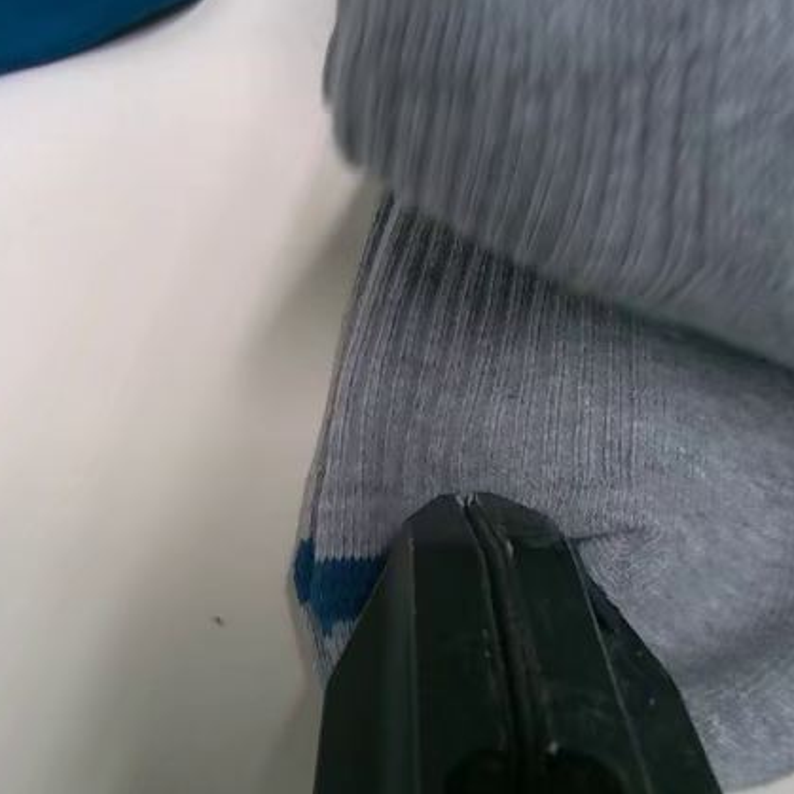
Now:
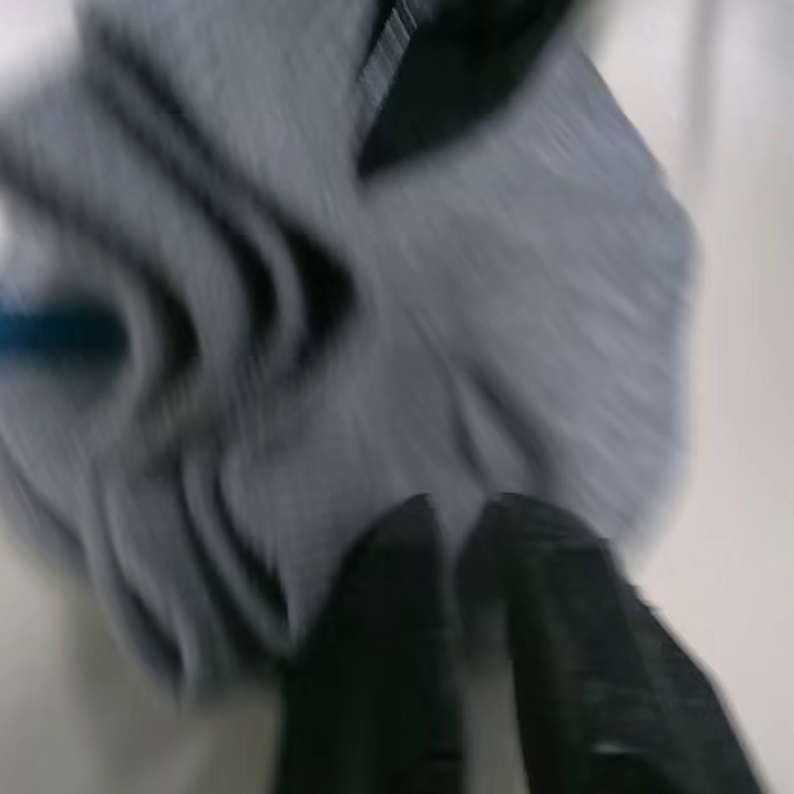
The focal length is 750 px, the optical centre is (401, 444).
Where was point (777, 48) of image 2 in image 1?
out of view
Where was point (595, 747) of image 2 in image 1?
on the gripper
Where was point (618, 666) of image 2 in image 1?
on the gripper
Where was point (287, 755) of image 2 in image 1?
on the gripper
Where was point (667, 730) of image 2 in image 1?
on the gripper
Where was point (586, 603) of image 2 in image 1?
on the gripper
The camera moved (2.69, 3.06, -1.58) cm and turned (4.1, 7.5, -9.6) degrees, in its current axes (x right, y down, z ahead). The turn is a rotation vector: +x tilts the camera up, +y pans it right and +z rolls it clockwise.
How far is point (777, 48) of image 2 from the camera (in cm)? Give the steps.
In image 1: out of view, so can't triangulate
Estimated depth ≈ 22.5 cm
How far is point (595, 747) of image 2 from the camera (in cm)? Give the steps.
In image 1: it moves with the camera, so can't triangulate
Estimated depth ≈ 5.9 cm
